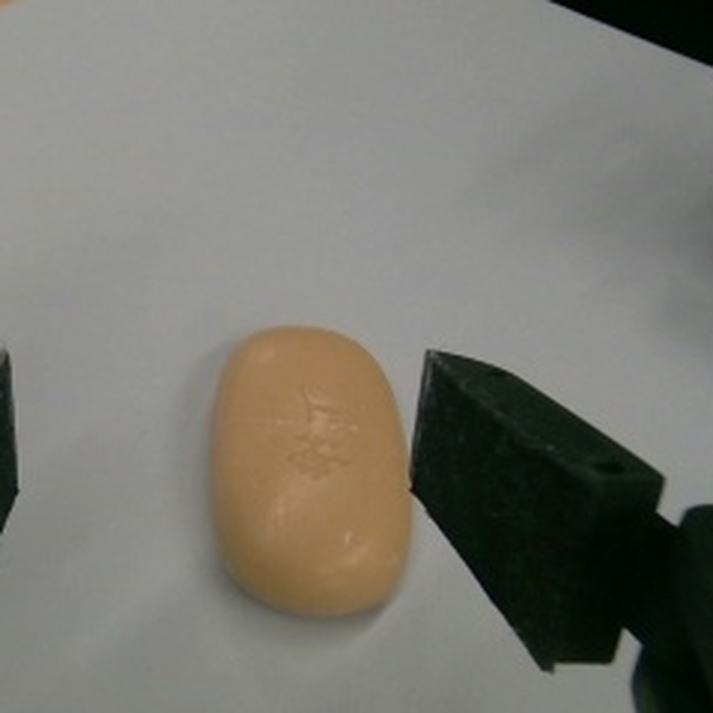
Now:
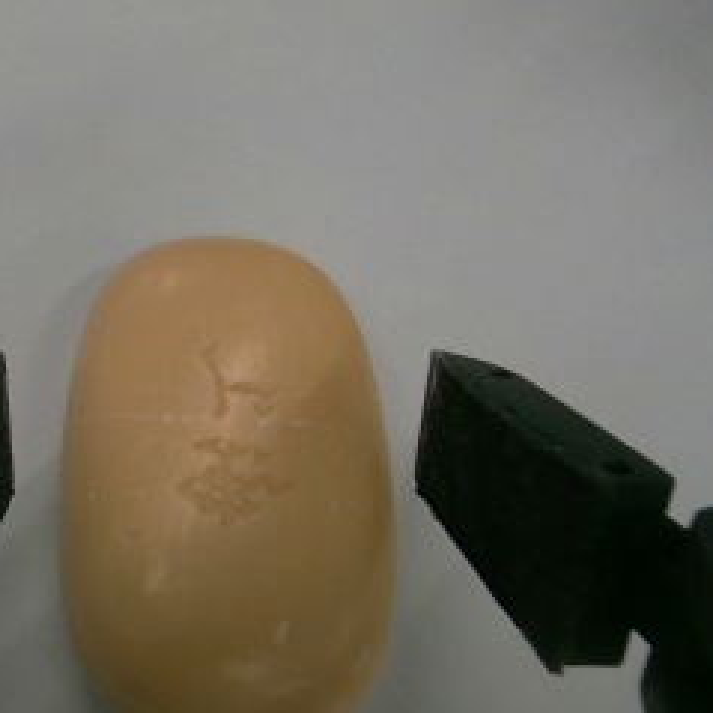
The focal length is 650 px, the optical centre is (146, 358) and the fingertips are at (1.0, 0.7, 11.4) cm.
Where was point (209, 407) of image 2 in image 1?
[303, 417]
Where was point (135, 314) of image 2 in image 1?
[253, 365]
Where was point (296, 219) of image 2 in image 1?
[350, 317]
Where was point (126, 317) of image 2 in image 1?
[247, 367]
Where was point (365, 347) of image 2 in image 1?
[392, 392]
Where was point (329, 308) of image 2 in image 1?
[371, 368]
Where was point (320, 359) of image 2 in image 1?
[366, 396]
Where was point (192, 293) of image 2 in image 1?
[289, 354]
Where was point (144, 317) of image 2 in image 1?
[259, 367]
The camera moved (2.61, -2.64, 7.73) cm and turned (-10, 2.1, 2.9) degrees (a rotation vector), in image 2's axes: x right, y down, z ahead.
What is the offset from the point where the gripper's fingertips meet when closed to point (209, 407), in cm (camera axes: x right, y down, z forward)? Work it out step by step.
In image 1: (303, 417)
Lens distortion: small
Without the rotation = (303, 417) rotated by (10, -2.1, -2.9) degrees = (278, 296)
Disparity in y = 296 − 407 = -111 px
Pixels from centre = 296 − 358 = -62 px
Depth = (focal length × move down − pixels from centre × move ahead) ÷ disparity = (650 × (-2.64) − (-62) × 7.73) ÷ (-111) = (-1716 − (-479.26)) ÷ (-111) = -1236.74 ÷ (-111) = 11.1 cm
Right of the camera = (x − centre x) × depth ÷ focal length = (209 − 146) × 11.1 ÷ 650 = 1.1 cm
Down from the camera = (y − centre y) × depth ÷ focal length = (407 − 358) × 11.1 ÷ 650 = 0.8 cm
Offset = (right, down, depth) − fingertips = (1.1, 0.8, 11.1) − (1.0, 0.7, 11.4) = (0.1, 0.1, -0.3) cm
If I closed now, would that point be between the fingertips? yes
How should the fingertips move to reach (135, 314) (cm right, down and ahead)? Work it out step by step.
In image 1: (253, 365)
Lens distortion: small
Without the rotation = (253, 365) rotated by (10, -2.1, -2.9) degrees = (227, 246)
Disparity in x = 227 − 135 = 92 px
Pixels from centre = 227 − 146 = 81 px
Depth = (focal length × move right − pixels from centre × move ahead) ÷ disparity = (650 × 2.61 − 81 × 7.73) ÷ 92 = (1696.5 − 626.13) ÷ 92 = 1070.37 ÷ 92 = 11.6 cm
Right of the camera = (x − centre x) × depth ÷ focal length = (135 − 146) × 11.6 ÷ 650 = -0.2 cm
Down from the camera = (y − centre y) × depth ÷ focal length = (314 − 358) × 11.6 ÷ 650 = -0.8 cm
Offset = (right, down, depth) − fingertips = (-0.2, -0.8, 11.6) − (1.0, 0.7, 11.4) = (-1.2, -1.5, 0.2) cm
If I closed now, would that point be between the fingertips? maybe
